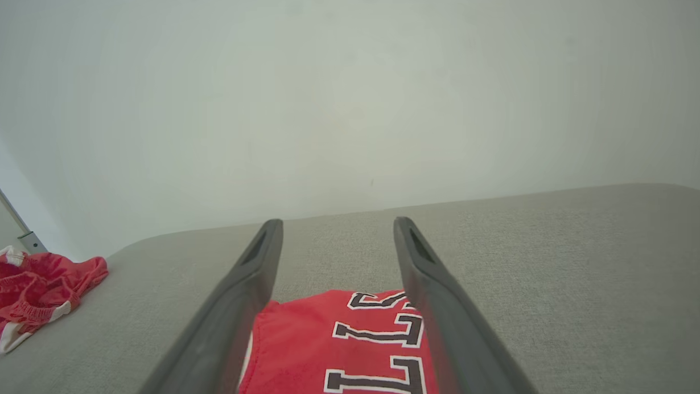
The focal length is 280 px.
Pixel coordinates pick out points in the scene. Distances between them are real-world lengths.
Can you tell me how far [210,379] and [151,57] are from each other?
2.616 ft

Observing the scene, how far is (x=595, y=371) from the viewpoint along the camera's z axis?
0.547 ft

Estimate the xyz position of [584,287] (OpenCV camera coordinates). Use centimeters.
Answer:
(20.3, 7.8, 22.8)

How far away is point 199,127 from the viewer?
2.180 feet

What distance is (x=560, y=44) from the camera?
46.1 cm

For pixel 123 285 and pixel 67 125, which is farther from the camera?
pixel 67 125

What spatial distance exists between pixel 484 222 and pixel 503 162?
9.69 inches

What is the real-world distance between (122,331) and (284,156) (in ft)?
1.432

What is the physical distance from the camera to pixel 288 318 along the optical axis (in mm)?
224

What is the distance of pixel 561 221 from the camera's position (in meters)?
0.328

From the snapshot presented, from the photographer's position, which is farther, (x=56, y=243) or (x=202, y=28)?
(x=56, y=243)

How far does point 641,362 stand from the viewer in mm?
164

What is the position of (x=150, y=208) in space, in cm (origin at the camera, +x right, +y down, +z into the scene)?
(-58.4, 3.3, 79.8)

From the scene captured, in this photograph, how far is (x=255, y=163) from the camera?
2.179 ft

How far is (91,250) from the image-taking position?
941 millimetres

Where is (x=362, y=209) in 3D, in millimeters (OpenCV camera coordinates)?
(31, 28, 646)

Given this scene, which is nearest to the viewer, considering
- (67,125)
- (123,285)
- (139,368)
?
(139,368)

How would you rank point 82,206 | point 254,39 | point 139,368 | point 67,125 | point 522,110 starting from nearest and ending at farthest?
point 139,368, point 522,110, point 254,39, point 67,125, point 82,206

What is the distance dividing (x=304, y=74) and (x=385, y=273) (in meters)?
0.444

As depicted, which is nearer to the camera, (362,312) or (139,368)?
(362,312)

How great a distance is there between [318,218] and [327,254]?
14.1 cm

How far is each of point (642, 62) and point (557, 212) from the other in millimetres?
333

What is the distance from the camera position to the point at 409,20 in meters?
0.500
